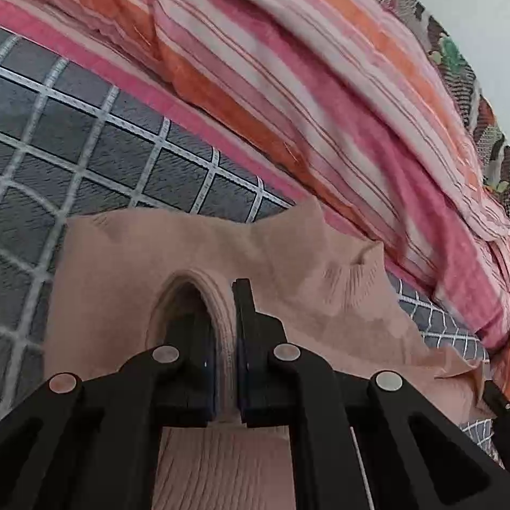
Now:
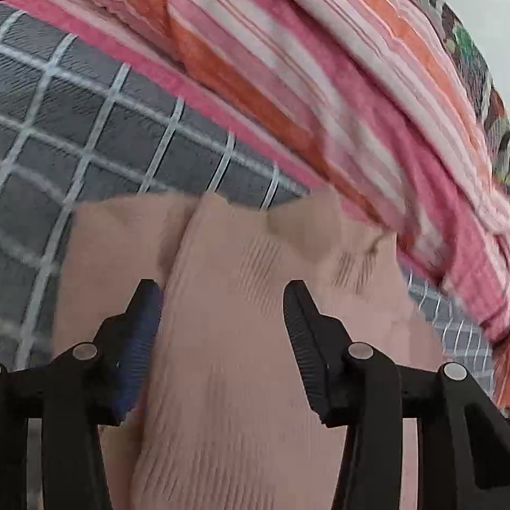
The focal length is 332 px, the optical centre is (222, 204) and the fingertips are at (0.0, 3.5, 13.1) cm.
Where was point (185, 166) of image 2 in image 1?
[172, 182]
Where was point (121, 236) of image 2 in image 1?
[112, 247]
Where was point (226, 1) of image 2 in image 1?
[211, 22]
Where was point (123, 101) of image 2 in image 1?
[113, 120]
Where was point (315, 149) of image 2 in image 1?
[300, 163]
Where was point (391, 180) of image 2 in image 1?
[377, 191]
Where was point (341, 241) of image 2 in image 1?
[326, 252]
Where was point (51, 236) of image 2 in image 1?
[46, 246]
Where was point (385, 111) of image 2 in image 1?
[368, 124]
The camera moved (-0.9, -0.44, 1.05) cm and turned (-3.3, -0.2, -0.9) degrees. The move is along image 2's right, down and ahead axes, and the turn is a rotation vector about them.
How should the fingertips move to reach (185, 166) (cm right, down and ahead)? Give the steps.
Same point in image 1: (172, 182)
Lens distortion: small
With the camera's turn undone = (172, 182) rotated by (3.3, 0.2, 0.9) degrees = (173, 162)
Disparity in x = 173 - 185 = -12 px
Pixels from centre = 173 - 222 = -49 px
Depth = (focal length · move right - pixels from centre · move ahead) / disparity = (332 · (-0.9) - (-49) · 1.05) / (-12) = (-298.8 - (-51.45)) / (-12) = -247.35 / (-12) = 20.6 cm
Right of the camera = (x - centre x) · depth / focal length = (185 - 222) · 20.6 / 332 = -2.3 cm
Down from the camera = (y - centre y) · depth / focal length = (166 - 204) · 20.6 / 332 = -2.4 cm
Offset = (right, down, depth) - fingertips = (-2.3, -2.4, 20.6) - (0.0, 3.5, 13.1) = (-2.3, -5.9, 7.5) cm
Would closing now pinch that exact spot? no
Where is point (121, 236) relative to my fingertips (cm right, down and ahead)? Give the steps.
Same point in image 1: (112, 247)
Lens distortion: small
With the camera's turn undone = (112, 247) rotated by (3.3, 0.2, 0.9) degrees = (113, 226)
Disparity in y = 226 - 236 = -10 px
Pixels from centre = 226 - 204 = 22 px
Depth = (focal length · move down - pixels from centre · move ahead) / disparity = (332 · (-0.44) - 22 · 1.05) / (-10) = (-146.08 - 23.1) / (-10) = -169.18 / (-10) = 16.9 cm
Right of the camera ≈ -5.3 cm
Down from the camera ≈ 1.7 cm
Offset = (right, down, depth) - fingertips = (-5.3, 1.7, 16.9) - (0.0, 3.5, 13.1) = (-5.3, -1.8, 3.8) cm
Would closing now pinch that exact spot? no
